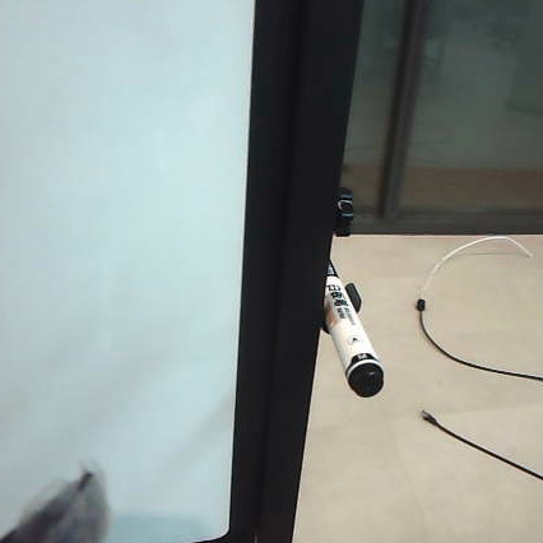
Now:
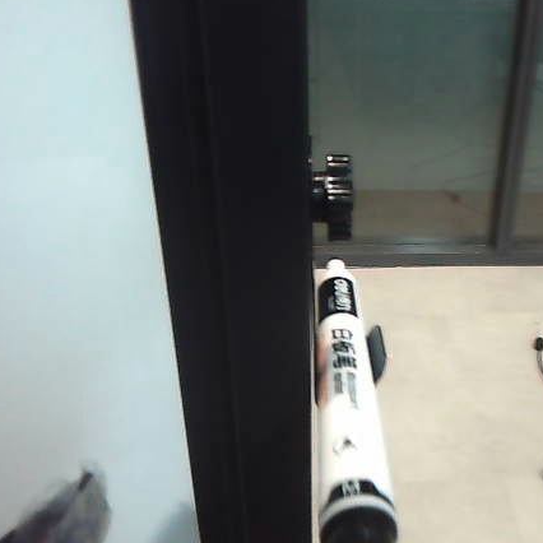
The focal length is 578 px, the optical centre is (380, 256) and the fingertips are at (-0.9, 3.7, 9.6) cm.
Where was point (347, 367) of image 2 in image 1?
[343, 305]
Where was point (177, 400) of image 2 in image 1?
[236, 329]
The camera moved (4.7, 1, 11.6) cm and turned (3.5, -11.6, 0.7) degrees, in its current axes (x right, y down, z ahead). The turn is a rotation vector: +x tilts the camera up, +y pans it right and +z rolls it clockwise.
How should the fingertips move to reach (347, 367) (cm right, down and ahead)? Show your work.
Same point in image 1: (343, 305)
Lens distortion: small
Without the rotation = (343, 305) rotated by (-3.5, 11.6, -0.7) degrees = (462, 341)
Shift in x = 462 − 347 = 115 px
Pixels from centre = 462 − 380 = 82 px
Depth = (focal length × move right − pixels from centre × move ahead) ÷ shift = (578 × 4.7 − 82 × 11.6) ÷ 115 = (2716.6 − 951.2) ÷ 115 = 1765.4 ÷ 115 = 15.4 cm
Right of the camera = (x − centre x) × depth ÷ focal length = (347 − 380) × 15.4 ÷ 578 = -0.9 cm
Down from the camera = (y − centre y) × depth ÷ focal length = (367 − 256) × 15.4 ÷ 578 = 3.0 cm
Offset = (right, down, depth) − fingertips = (-0.9, 3.0, 15.4) − (-0.9, 3.7, 9.6) = (0.0, -0.7, 5.8) cm
If I closed now, would that point be between the fingertips? no
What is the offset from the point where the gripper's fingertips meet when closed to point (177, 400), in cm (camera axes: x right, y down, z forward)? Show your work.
Same point in image 1: (236, 329)
Lens distortion: small
Without the rotation = (236, 329) rotated by (-3.5, 11.6, -0.7) degrees = (356, 364)
Shift in x = 356 − 177 = 179 px
Pixels from centre = 356 − 380 = -24 px
Depth = (focal length × move right − pixels from centre × move ahead) ÷ shift = (578 × 4.7 − (-24) × 11.6) ÷ 179 = (2716.6 − (-278.4)) ÷ 179 = 2995 ÷ 179 = 16.7 cm
Right of the camera = (x − centre x) × depth ÷ focal length = (177 − 380) × 16.7 ÷ 578 = -5.9 cm
Down from the camera = (y − centre y) × depth ÷ focal length = (400 − 256) × 16.7 ÷ 578 = 4.2 cm
Offset = (right, down, depth) − fingertips = (-5.9, 4.2, 16.7) − (-0.9, 3.7, 9.6) = (-5.0, 0.5, 7.1) cm
If I closed now, would that point be between the fingertips? no
